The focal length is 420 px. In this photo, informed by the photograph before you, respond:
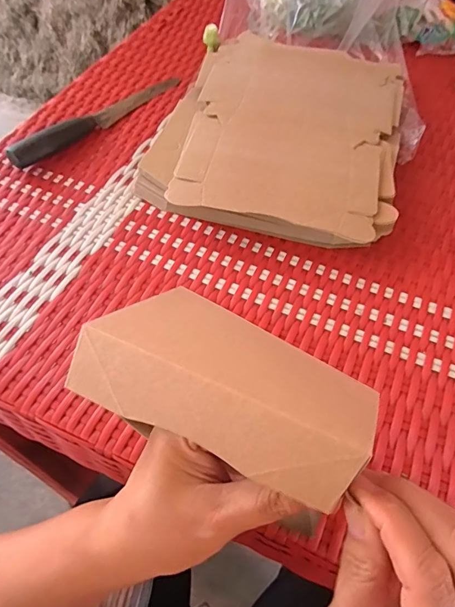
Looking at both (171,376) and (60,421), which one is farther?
(60,421)

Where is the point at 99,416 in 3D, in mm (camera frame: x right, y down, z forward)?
(-94, 83, 311)

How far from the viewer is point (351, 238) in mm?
395

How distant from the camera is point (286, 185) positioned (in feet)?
1.364

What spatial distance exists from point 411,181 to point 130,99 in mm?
358

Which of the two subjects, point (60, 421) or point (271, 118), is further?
point (271, 118)

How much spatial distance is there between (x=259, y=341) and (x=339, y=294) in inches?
7.18

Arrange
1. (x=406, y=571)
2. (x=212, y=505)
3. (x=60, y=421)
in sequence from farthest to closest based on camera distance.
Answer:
(x=60, y=421), (x=212, y=505), (x=406, y=571)

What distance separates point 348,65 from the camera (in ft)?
1.806

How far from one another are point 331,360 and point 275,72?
0.393 meters

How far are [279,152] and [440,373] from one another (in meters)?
0.265

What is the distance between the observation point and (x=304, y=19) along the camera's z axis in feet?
2.049

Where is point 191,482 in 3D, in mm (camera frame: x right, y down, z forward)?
(-16, 80, 188)

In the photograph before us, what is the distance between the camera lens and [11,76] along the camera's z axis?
176.5 centimetres

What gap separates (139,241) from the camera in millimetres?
415

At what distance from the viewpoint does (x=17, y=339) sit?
0.344 m

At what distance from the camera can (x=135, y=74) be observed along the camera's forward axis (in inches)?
23.08

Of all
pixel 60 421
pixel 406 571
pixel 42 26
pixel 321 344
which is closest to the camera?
pixel 406 571

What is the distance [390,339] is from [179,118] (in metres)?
0.337

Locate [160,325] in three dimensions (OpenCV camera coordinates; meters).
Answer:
(-0.035, 0.012, 0.222)

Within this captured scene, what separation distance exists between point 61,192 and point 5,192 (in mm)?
57

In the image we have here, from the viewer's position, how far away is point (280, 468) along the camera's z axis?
0.558ft

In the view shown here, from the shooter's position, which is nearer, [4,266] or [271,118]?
[4,266]
